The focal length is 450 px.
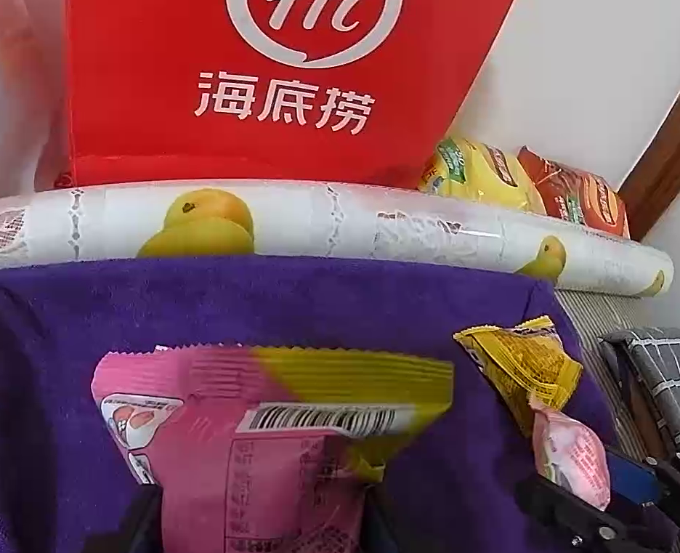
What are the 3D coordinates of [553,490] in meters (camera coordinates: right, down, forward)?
(0.090, 0.079, 0.150)

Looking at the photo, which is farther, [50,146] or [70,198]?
[50,146]

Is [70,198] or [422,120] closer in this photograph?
[70,198]

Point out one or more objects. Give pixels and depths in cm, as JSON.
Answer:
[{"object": "purple towel", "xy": [16, 423], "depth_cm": 13.2}]

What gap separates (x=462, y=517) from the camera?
188 millimetres

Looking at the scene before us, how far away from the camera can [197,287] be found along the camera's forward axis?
0.199m

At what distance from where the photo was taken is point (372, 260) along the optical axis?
0.792ft

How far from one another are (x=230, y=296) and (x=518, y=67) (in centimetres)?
37.3

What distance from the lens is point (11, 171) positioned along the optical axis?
19.3 centimetres

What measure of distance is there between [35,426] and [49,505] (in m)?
0.034

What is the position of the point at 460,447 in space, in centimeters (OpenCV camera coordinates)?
(6.5, 8.5, 21.5)

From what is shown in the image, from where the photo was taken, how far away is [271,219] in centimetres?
20.9

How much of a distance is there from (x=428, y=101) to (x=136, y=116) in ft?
0.533

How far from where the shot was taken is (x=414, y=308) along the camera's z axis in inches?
10.11

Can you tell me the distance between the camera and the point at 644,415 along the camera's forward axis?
0.296 meters

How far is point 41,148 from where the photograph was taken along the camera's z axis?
8.29 inches

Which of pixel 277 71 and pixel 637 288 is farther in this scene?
pixel 637 288

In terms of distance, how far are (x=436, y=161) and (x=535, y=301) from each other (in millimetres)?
129
